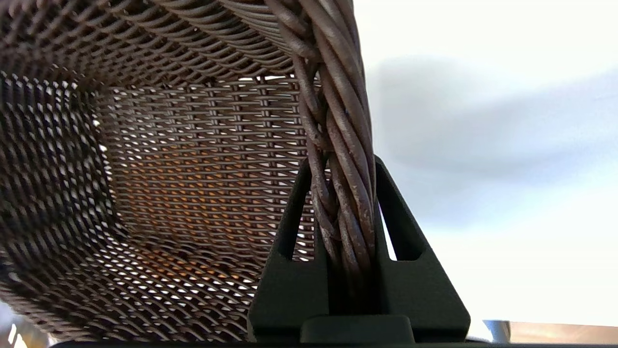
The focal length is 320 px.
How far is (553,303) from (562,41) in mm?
274

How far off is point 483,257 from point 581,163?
0.134 m

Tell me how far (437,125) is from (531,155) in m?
0.097

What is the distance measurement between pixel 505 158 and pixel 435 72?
0.116 meters

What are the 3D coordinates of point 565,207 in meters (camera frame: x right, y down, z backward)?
(0.291, 0.023, -0.300)

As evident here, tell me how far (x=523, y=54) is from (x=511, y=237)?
0.622ft

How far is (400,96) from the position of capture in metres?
0.331

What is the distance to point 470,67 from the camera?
29.8cm

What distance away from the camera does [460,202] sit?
339mm

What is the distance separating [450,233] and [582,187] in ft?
0.428

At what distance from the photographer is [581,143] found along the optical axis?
0.927 ft

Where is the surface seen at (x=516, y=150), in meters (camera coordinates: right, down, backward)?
(0.241, -0.035, -0.304)

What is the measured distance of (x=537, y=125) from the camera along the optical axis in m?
0.291

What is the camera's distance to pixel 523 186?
0.310 meters

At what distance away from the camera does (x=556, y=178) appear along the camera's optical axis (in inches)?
11.70

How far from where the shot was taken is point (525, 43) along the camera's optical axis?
0.276 metres

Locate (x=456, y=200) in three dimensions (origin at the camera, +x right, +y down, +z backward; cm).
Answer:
(19.6, 1.8, -34.0)

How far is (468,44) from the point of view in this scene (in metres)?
0.293
